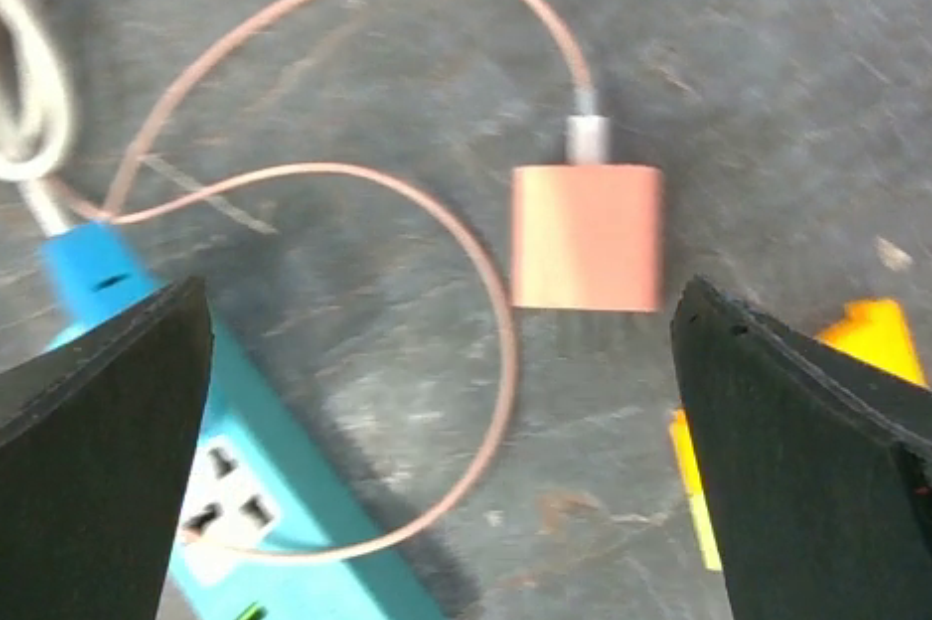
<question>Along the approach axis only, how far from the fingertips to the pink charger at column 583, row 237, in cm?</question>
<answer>6.7 centimetres</answer>
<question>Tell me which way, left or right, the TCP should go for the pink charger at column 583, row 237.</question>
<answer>Right</answer>
